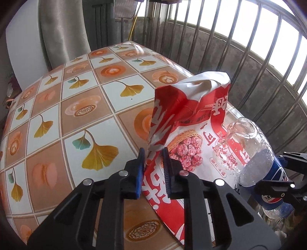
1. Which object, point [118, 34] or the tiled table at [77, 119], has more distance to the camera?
Point [118, 34]
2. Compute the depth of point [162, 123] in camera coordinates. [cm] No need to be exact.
10 centimetres
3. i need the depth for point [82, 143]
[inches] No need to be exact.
6 inches
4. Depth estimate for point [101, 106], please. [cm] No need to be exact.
19 centimetres
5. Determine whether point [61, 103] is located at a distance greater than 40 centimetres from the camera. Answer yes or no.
No
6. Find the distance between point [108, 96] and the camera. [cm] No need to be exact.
21 centimetres
